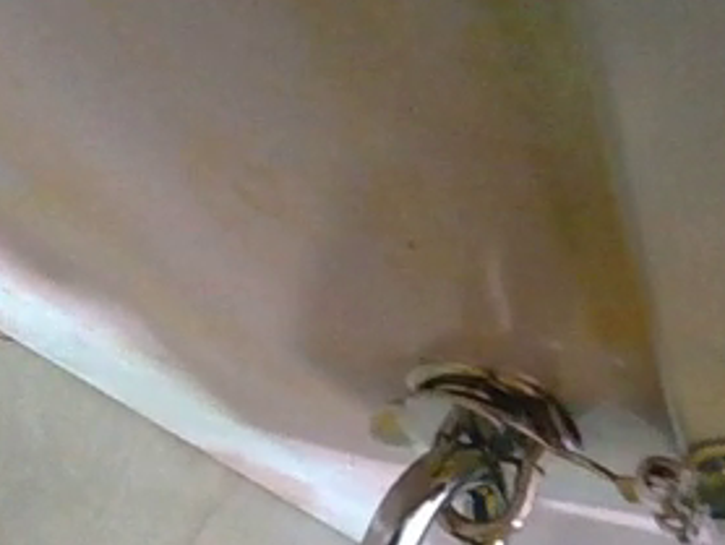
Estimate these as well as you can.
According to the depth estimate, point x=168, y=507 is 13.6cm from the camera.
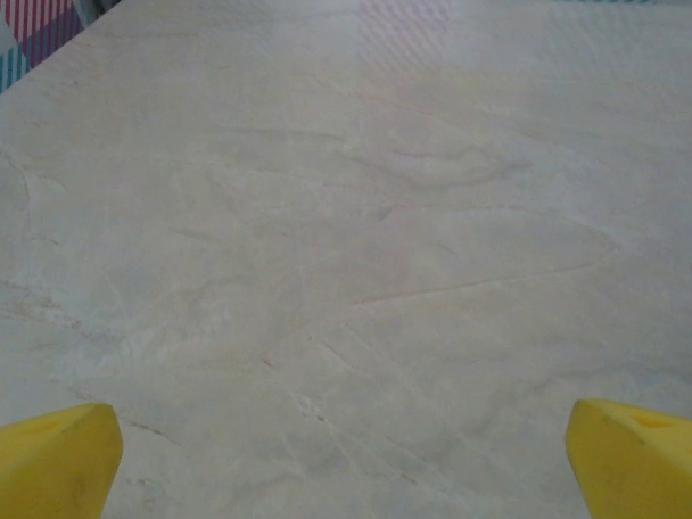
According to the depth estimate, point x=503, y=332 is 16.5cm from the camera.
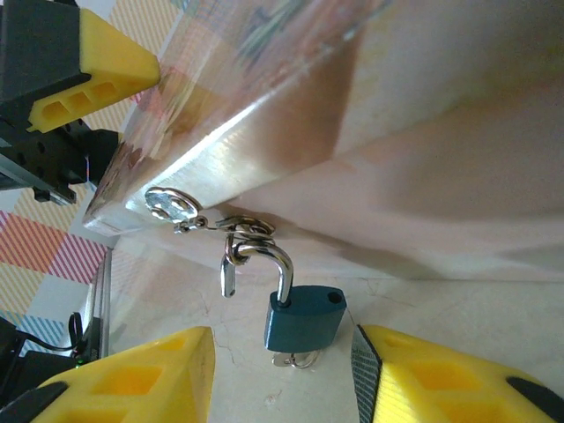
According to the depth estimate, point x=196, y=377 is 7.7cm from the camera.
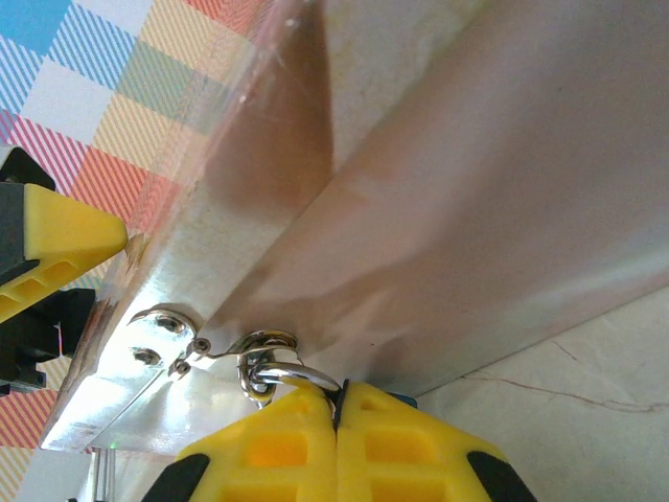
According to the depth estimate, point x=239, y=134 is 6.2cm from the camera.
